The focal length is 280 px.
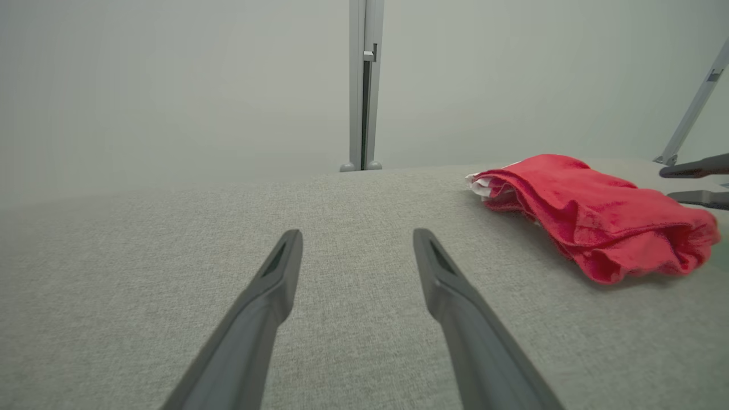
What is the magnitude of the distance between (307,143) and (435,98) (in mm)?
323

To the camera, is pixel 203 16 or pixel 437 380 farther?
pixel 203 16

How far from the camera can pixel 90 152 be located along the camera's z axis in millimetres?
561

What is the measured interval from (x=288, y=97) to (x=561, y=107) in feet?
2.359

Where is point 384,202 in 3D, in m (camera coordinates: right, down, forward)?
(0.022, -0.015, 0.293)

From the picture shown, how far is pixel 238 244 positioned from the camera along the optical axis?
228 millimetres

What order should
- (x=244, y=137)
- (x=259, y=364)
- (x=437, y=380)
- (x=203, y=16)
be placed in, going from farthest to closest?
(x=244, y=137), (x=203, y=16), (x=437, y=380), (x=259, y=364)

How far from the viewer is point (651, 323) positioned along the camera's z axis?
171mm

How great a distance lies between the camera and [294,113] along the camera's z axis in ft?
2.026

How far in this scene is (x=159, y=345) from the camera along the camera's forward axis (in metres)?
0.153

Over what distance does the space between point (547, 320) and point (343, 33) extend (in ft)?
1.975

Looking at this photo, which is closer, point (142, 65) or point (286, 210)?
point (286, 210)

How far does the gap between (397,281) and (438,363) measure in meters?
0.061

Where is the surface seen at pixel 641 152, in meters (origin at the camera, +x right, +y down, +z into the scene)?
(0.921, -0.214, 0.881)

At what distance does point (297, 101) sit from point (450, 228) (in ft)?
1.622

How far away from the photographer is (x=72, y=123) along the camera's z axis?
52.6 centimetres

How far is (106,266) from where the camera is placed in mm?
205

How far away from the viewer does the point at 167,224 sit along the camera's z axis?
10.08 inches

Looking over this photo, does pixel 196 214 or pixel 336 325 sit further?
pixel 196 214

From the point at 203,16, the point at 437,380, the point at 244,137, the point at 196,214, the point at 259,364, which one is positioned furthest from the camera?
the point at 244,137

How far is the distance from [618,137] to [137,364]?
1.192 metres

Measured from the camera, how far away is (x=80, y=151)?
1.820 ft

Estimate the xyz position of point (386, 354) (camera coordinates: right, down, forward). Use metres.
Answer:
(0.013, 0.076, 0.153)
